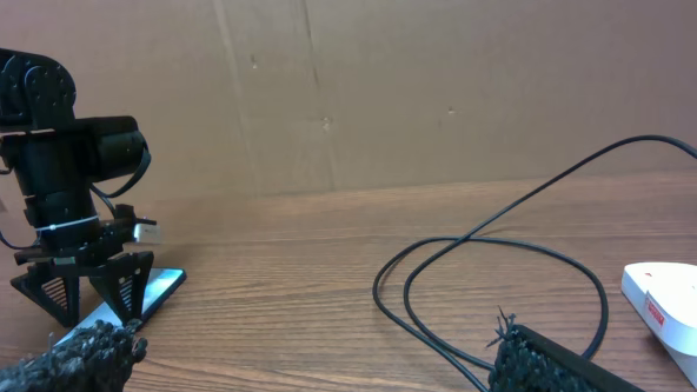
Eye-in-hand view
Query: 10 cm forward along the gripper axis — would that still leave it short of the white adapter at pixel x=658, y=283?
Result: yes
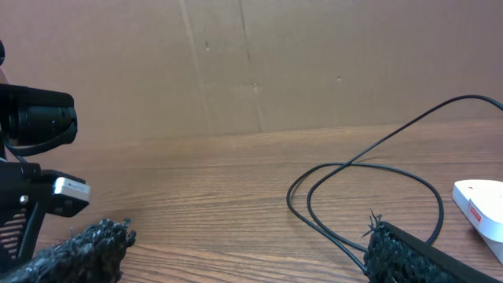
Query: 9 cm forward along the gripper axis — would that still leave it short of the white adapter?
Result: yes
